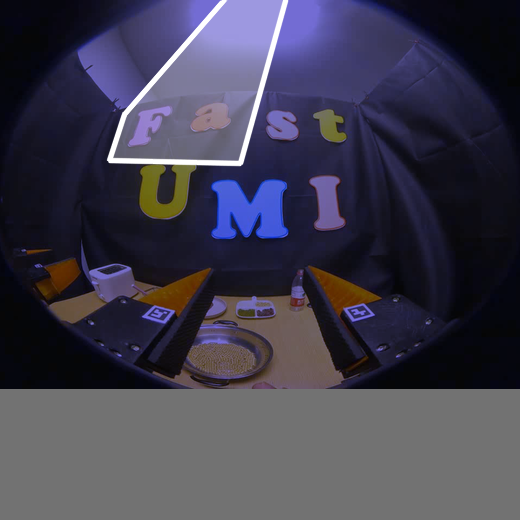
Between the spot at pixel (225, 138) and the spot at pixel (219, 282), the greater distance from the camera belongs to the spot at pixel (225, 138).
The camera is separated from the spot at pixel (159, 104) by 94.1 centimeters.
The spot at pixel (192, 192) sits 80.2 centimeters from the camera.
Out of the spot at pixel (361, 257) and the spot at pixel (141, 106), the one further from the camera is the spot at pixel (141, 106).
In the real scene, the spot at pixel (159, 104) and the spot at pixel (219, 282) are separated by 133.7 centimeters, point to point.
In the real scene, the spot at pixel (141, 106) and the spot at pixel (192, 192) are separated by 92.0 centimeters, point to point.
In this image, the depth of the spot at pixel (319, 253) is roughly 75.7 centimeters.
